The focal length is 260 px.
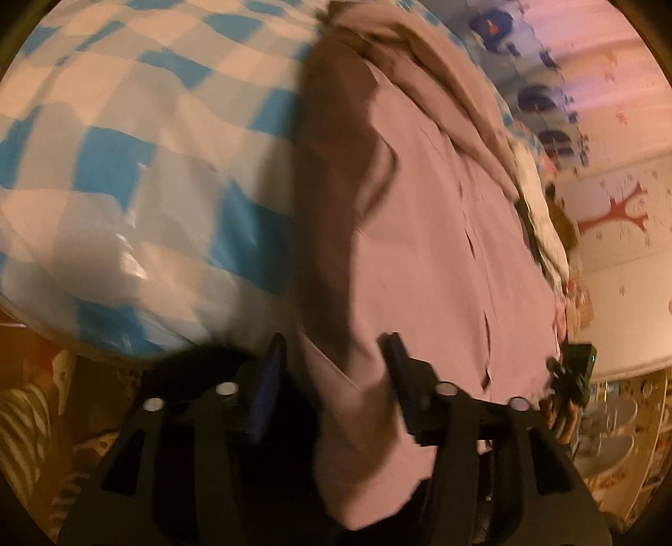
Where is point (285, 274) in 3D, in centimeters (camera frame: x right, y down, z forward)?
(-2.8, 0.0, 15.0)

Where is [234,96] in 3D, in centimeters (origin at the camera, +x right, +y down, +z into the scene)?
(-7.6, -13.5, 15.4)

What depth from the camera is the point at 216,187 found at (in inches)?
5.44

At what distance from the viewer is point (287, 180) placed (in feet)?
0.53

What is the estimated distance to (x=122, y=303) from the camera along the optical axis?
0.10 m

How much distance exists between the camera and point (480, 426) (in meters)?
0.06

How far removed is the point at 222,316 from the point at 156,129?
124mm

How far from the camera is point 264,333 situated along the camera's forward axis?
138 mm

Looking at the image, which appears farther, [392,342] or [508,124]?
[508,124]

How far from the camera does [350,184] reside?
0.12 metres

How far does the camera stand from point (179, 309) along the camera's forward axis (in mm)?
114

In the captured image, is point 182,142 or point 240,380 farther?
point 182,142

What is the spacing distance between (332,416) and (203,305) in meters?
0.08

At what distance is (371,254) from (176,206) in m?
0.11

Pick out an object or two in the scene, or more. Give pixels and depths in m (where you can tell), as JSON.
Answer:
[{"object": "blue-and-white checked cover", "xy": [125, 167], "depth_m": 0.102}, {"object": "bed", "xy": [105, 177]}]

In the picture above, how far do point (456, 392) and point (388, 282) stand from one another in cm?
5.5

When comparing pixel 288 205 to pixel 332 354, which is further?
pixel 288 205

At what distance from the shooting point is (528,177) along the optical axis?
60.9cm
